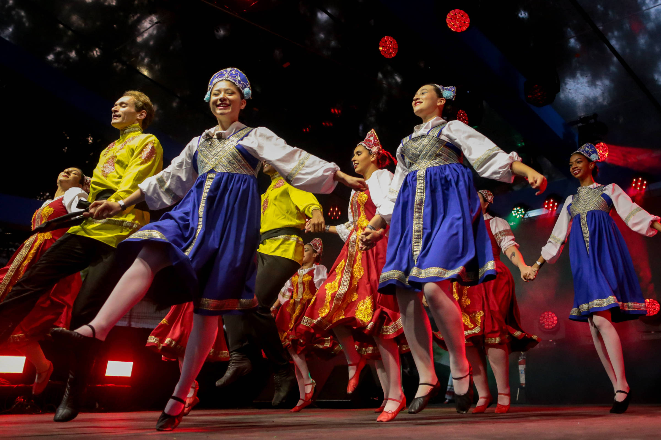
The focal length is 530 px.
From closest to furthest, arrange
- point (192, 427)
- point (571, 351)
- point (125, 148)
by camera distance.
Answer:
1. point (192, 427)
2. point (125, 148)
3. point (571, 351)

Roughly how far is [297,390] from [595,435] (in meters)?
4.49

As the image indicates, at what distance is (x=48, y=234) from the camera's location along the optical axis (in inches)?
165

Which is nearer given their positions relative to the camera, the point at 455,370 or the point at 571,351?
the point at 455,370

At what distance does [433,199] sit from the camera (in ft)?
8.43

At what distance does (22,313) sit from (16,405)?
5.90ft

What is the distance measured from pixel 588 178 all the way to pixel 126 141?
11.1 feet

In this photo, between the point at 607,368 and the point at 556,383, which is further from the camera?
the point at 556,383

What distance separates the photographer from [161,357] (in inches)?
204

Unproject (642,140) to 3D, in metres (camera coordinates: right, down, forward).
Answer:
(4.13, -1.05, 7.00)

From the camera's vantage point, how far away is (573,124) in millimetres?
7262

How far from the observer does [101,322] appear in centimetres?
192

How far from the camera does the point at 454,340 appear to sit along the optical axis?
2.41m

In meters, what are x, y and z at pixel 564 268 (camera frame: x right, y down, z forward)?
(3.26, 0.68, 7.39)

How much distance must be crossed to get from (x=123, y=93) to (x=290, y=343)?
172 inches

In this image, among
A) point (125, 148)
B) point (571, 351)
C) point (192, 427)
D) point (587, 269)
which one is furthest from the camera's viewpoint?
point (571, 351)

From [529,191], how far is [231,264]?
6567 millimetres

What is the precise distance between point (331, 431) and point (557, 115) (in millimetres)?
6715

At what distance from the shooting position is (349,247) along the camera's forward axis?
3.79m

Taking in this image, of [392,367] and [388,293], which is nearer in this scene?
[388,293]

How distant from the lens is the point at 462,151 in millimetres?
2748

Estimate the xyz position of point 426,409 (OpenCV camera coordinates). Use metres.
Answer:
(0.89, 1.76, 4.93)

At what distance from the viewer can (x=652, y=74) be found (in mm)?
6691
